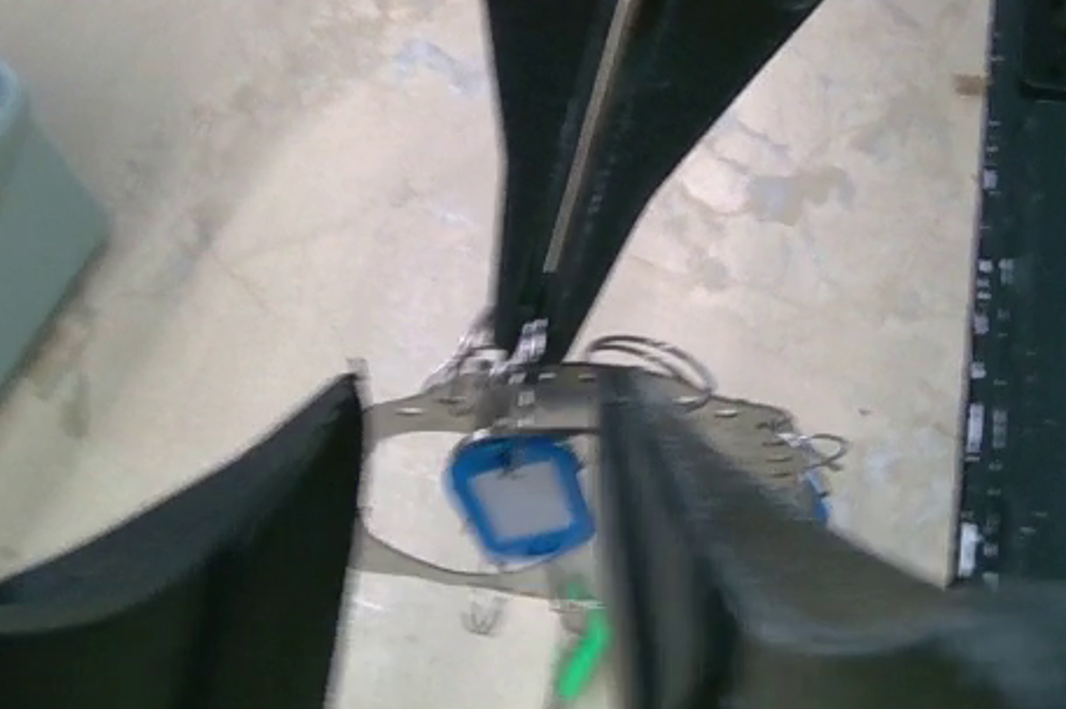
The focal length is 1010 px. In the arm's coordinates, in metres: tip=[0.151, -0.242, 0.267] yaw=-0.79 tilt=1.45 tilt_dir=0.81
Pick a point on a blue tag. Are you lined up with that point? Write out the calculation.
Blue tag: at (523, 495)
Where the gripper would land if lowered straight down: (521, 430)
Error right in the image ≈ -0.002 m
Error up in the image ≈ -0.008 m
Image right, in the arm's axes = (cos(yaw), sin(yaw)) = (cos(-0.79), sin(-0.79)) = (0.704, -0.710)
Image up, in the arm's axes = (-sin(yaw), cos(yaw)) = (0.710, 0.704)
Move = error right · image right + error up · image up = -0.002 · (0.704, -0.710) + (-0.008) · (0.710, 0.704) = (-0.007, -0.004) m
New position = tip + move = (0.151, -0.242) + (-0.007, -0.004) = (0.144, -0.246) m
Distance to move = √((-0.007)² + (-0.004)²) = 0.008 m
Lined up (within 0.02 m)? 0.008 < 0.02, so yes
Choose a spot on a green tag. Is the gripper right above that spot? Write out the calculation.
Green tag: at (577, 668)
Where the gripper would land if lowered straight down: (521, 430)
Error right in the image ≈ -0.033 m, after correcting for the viewing angle (in raw pixels, the point is right of the landing spot)
Error up in the image ≈ 0.008 m, after correcting for the viewing angle (in raw pixels, the point is below the landing spot)
Image right, in the arm's axes = (cos(yaw), sin(yaw)) = (cos(-0.79), sin(-0.79)) = (0.704, -0.710)
Image up, in the arm's axes = (-sin(yaw), cos(yaw)) = (0.710, 0.704)
Move = error right · image right + error up · image up = -0.033 · (0.704, -0.710) + 0.008 · (0.710, 0.704) = (-0.018, 0.029) m
New position = tip + move = (0.151, -0.242) + (-0.018, 0.029) = (0.133, -0.213) m
Distance to move = √((-0.018)² + 0.029²) = 0.034 m
Lined up (within 0.02 m)? 0.034 ≥ 0.02, so no
